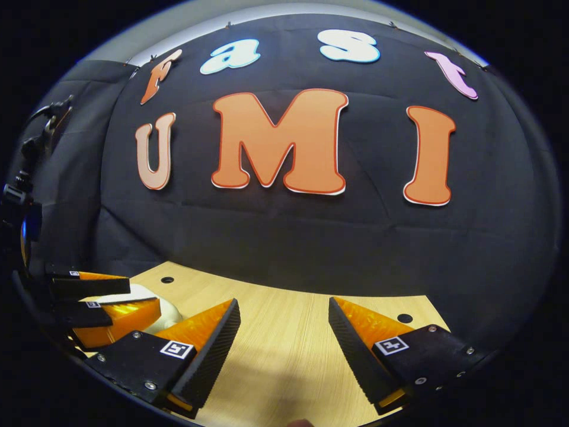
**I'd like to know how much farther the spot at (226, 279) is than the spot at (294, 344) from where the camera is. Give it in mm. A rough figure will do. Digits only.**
271

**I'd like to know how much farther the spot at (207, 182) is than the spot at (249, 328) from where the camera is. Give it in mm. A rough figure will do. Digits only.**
104

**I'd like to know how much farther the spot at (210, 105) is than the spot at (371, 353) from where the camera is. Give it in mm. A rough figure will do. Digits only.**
385

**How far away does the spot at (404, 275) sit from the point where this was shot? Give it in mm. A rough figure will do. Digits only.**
484

